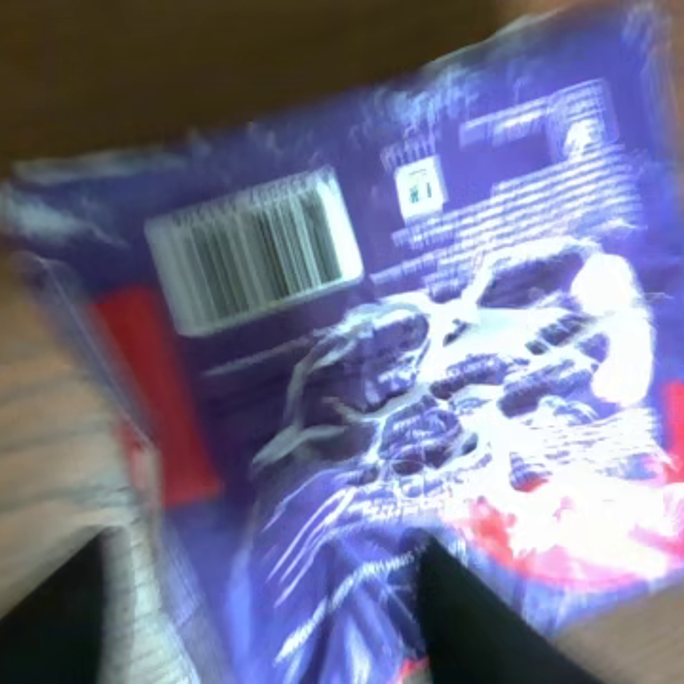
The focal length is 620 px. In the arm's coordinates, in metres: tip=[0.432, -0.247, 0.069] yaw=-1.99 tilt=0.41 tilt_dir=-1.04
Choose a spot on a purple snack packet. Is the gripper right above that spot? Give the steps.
Purple snack packet: pixel (369, 287)
Spot straight below the gripper: (233, 526)
Error right in the image ≈ 0.022 m
Error up in the image ≈ 0.042 m
Image right, in the arm's axes = (cos(yaw), sin(yaw)) = (cos(-1.99), sin(-1.99)) = (-0.407, -0.913)
Image up, in the arm's axes = (-sin(yaw), cos(yaw)) = (0.913, -0.407)
Move = error right × image right + error up × image up = 0.022 × (-0.407, -0.913) + 0.042 × (0.913, -0.407) = (0.029, -0.037) m
New position = tip + move = (0.432, -0.247) + (0.029, -0.037) = (0.461, -0.284) m
Distance to move = √(0.029² + (-0.037)²) = 0.047 m
Lined up (within 0.02 m)? 0.047 ≥ 0.02, so no
